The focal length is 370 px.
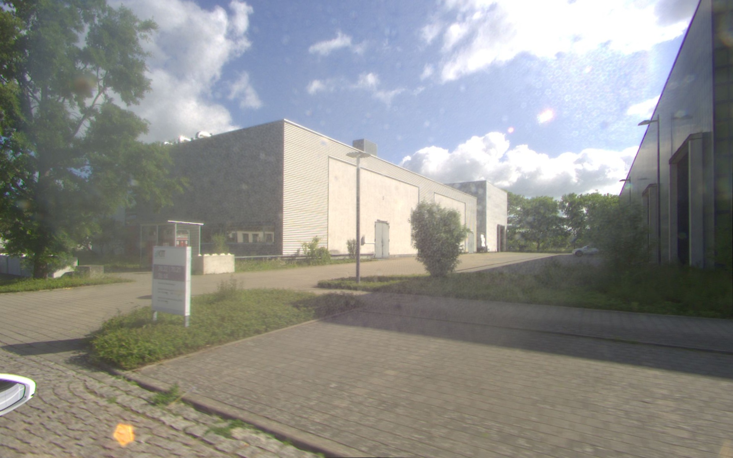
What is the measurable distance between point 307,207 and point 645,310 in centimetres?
1997

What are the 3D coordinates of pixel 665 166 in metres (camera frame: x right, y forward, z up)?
(17.51, 21.94, 3.93)

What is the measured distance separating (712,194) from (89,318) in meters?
18.5

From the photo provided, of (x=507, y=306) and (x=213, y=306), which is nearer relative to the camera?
(x=213, y=306)

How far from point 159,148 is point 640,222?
15.0 m

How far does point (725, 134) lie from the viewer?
41.2 feet

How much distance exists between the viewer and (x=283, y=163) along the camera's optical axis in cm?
2323

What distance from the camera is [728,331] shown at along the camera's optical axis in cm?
627

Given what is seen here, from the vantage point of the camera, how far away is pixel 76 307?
8.36m

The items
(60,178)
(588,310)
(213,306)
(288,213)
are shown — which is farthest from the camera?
(288,213)

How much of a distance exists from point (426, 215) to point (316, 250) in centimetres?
1036

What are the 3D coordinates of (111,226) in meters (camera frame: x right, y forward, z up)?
(-17.95, 26.35, 0.67)

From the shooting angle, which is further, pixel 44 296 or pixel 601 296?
pixel 44 296

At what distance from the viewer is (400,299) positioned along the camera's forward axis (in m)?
9.58

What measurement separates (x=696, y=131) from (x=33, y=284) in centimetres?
2436

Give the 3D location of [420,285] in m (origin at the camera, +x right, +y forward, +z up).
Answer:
(1.61, 11.37, -1.45)

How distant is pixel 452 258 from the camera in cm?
1363

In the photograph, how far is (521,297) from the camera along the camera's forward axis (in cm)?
909

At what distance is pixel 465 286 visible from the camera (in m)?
11.4

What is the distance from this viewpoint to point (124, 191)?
13614 millimetres

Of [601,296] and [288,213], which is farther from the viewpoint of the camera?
[288,213]

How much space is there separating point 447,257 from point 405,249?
79.8 feet

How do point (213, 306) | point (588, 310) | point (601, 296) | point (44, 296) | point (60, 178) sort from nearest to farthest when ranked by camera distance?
point (213, 306) → point (588, 310) → point (601, 296) → point (44, 296) → point (60, 178)
